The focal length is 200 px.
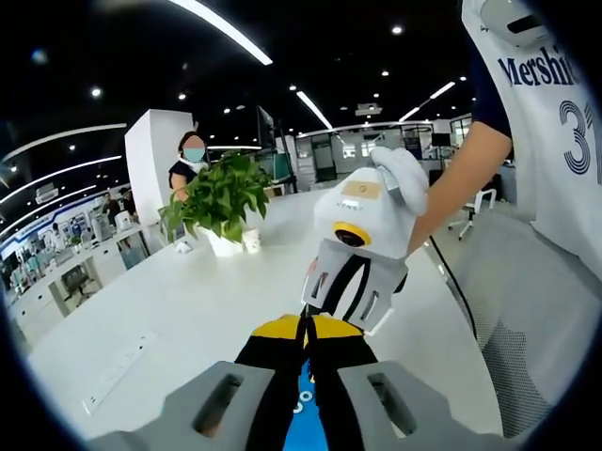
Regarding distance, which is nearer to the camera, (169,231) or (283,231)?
(169,231)

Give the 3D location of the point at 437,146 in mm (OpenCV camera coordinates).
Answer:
(3174, -1933, 3660)

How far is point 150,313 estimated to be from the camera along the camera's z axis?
360 mm

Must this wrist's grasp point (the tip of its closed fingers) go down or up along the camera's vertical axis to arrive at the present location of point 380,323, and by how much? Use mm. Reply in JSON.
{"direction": "down", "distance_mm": 20}

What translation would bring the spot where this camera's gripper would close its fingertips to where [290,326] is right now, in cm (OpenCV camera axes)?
(-1.1, -0.6, -2.0)

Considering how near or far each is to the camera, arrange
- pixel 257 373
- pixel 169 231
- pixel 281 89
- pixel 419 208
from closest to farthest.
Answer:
pixel 257 373, pixel 419 208, pixel 169 231, pixel 281 89

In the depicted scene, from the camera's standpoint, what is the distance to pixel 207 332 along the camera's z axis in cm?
30.8

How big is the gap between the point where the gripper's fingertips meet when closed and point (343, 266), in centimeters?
6.8

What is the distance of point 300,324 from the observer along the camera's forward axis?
10.2cm

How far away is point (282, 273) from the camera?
488mm

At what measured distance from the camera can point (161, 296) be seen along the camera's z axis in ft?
1.433

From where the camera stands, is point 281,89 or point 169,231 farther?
point 281,89

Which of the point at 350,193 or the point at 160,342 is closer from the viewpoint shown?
the point at 350,193

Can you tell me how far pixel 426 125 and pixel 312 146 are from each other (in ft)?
11.542

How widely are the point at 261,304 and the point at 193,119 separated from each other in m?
4.151

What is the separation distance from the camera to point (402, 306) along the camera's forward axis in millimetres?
296

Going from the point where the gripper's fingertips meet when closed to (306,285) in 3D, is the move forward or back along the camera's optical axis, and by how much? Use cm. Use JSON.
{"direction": "forward", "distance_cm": 6.4}

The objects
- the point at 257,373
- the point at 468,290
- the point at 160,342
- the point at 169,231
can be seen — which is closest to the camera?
the point at 257,373

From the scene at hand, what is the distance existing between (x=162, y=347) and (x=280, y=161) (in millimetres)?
1739

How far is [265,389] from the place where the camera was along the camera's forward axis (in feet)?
0.145

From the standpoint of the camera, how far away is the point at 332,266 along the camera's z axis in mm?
175

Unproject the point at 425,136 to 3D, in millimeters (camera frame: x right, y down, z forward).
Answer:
(3526, -2638, 4562)

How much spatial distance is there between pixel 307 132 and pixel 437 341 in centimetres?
559.1

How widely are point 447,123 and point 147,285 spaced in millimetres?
7144

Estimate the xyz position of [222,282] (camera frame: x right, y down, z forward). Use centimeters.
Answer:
(-22.0, 14.8, 48.7)

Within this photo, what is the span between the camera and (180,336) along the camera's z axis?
0.291m

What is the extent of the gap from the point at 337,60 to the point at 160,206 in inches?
149.40
